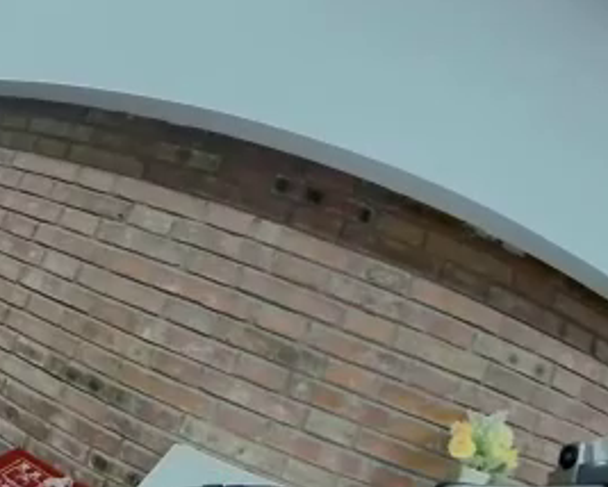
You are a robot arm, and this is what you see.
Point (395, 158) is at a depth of 67.7 centimeters.
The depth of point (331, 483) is 63.2 centimeters.
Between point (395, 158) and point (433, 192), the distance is 10.6 centimeters.
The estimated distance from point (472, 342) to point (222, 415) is 58.0 centimeters.
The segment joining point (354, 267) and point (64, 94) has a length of 80.3 centimeters.
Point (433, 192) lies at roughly 70.6 centimeters from the camera.
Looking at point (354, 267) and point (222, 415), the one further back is point (354, 267).
